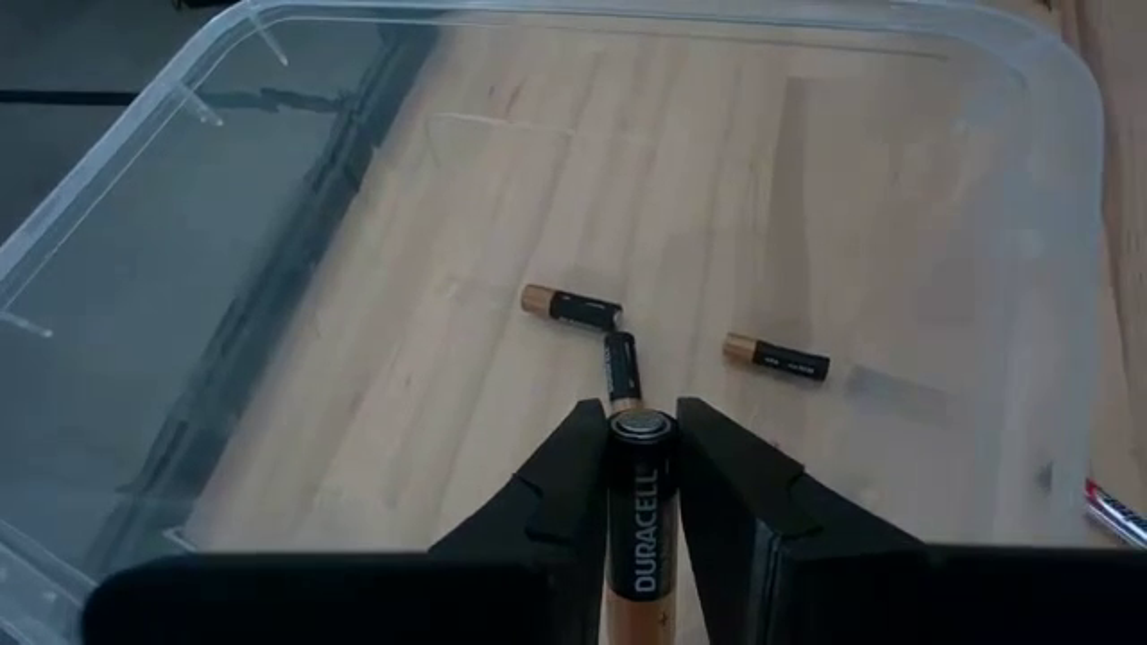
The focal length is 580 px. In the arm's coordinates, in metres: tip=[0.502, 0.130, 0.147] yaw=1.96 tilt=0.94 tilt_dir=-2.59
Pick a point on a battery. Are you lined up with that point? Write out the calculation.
Battery: at (640, 511)
Going straight down, the gripper lands at: (631, 428)
Error right in the image ≈ 0.001 m
Error up in the image ≈ -0.018 m
Image right, in the arm's axes = (cos(yaw), sin(yaw)) = (cos(1.96), sin(1.96)) = (-0.379, 0.925)
Image up, in the arm's axes = (-sin(yaw), cos(yaw)) = (-0.925, -0.379)
Move = error right × image right + error up × image up = 0.001 × (-0.379, 0.925) + (-0.018) × (-0.925, -0.379) = (0.016, 0.008) m
Target = tip + move = (0.502, 0.130) + (0.016, 0.008) = (0.518, 0.138) m
Length of the move = √(0.016² + 0.008²) = 0.018 m
Lined up (within 0.02 m)? 0.018 < 0.02, so yes
